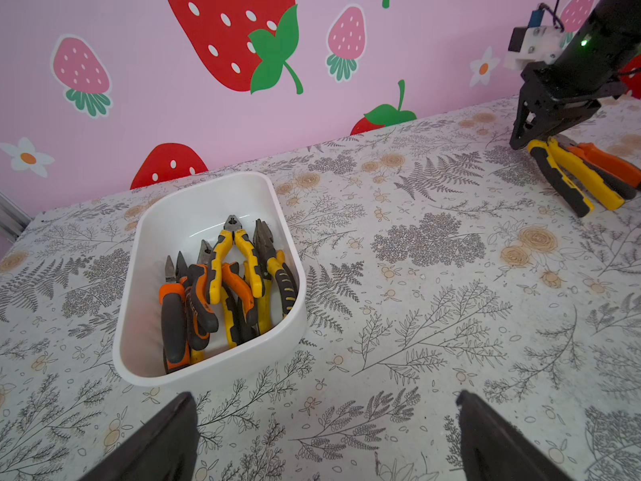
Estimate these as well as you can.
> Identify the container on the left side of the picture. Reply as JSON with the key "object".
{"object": "white plastic box"}
> From this vantage point, how far off is the pliers at (218, 267) (cm)?
27.1 cm
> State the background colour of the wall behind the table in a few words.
Light pink
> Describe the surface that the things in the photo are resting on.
They are resting on a pale surface printed with grey ferns, leafy sprigs and tan flowers.
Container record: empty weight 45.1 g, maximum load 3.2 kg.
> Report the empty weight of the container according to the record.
The container's empty weight is 45.1 g.
